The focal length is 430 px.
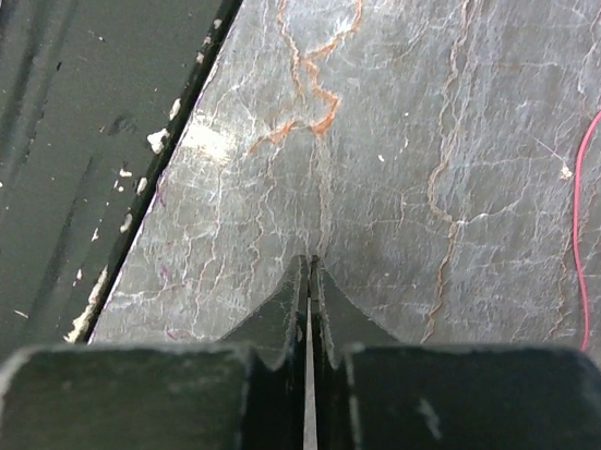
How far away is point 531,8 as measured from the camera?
131 mm

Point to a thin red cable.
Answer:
(576, 227)

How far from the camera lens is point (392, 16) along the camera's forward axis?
132 millimetres

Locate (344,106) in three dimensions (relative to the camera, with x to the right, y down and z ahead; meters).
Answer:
(0.014, -0.039, 0.140)

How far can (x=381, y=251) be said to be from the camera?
155 mm

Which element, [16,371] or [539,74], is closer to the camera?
[16,371]

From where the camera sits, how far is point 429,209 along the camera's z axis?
0.151 meters

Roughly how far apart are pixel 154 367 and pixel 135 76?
0.408 feet

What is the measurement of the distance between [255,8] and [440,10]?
58mm

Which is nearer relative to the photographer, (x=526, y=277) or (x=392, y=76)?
(x=392, y=76)

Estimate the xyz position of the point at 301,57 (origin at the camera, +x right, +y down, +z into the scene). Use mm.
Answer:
(0, -54, 135)

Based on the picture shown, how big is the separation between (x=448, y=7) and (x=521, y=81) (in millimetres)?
35

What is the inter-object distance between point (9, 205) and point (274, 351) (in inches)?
4.86

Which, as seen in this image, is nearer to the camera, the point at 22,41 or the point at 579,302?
the point at 22,41

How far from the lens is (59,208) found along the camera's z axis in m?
0.148

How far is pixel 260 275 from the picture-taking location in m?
0.158

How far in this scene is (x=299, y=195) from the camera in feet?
0.489

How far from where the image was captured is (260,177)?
0.482ft
